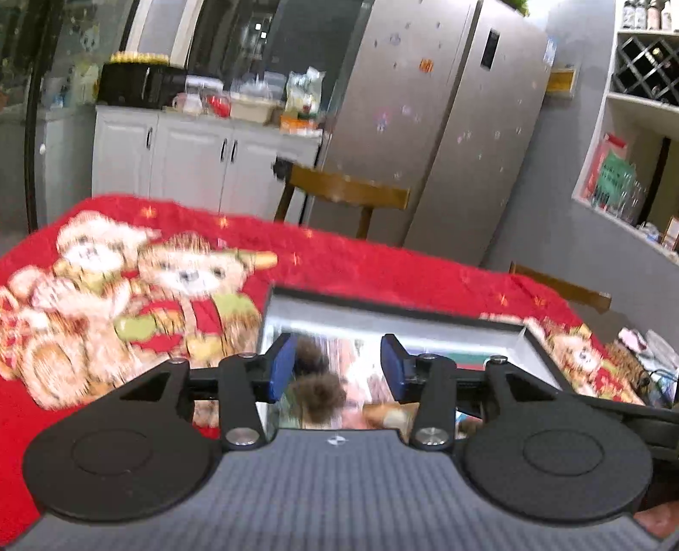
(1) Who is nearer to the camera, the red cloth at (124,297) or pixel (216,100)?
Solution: the red cloth at (124,297)
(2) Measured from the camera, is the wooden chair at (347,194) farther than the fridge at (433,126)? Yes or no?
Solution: no
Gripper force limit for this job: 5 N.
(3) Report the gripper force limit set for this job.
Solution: The gripper force limit is 5 N.
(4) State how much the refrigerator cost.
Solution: Can't tell from the photo.
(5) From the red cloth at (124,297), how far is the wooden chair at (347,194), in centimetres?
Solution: approx. 83.7 cm
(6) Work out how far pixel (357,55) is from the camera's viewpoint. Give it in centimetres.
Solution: approx. 104.4 cm
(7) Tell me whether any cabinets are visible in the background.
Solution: Yes, there are white cabinets in the background.
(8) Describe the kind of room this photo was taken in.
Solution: It looks like a kitchen or dining area in a home.
